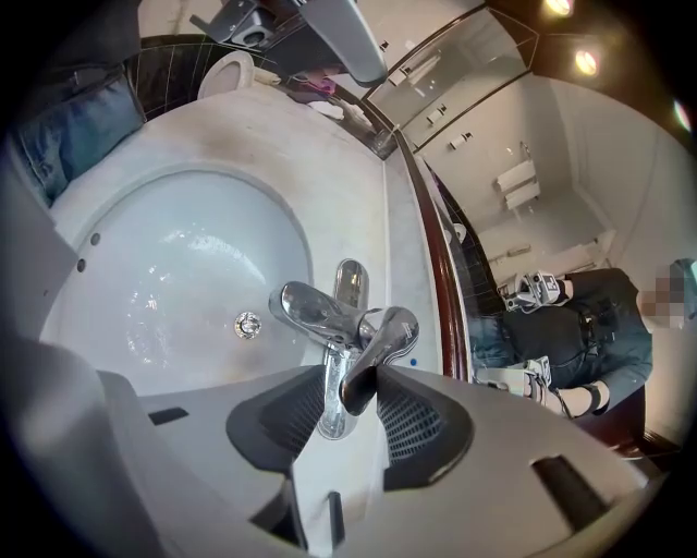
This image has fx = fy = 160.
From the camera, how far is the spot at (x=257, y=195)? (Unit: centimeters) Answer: ~24.8 cm
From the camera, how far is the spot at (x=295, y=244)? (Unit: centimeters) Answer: ~26.4 cm
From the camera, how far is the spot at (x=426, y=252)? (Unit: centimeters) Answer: ~28.5 cm
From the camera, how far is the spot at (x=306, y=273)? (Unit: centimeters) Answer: ~24.8 cm
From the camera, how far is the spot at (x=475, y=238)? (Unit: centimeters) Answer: ~150.7 cm
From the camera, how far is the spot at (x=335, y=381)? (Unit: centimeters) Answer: ~19.8 cm
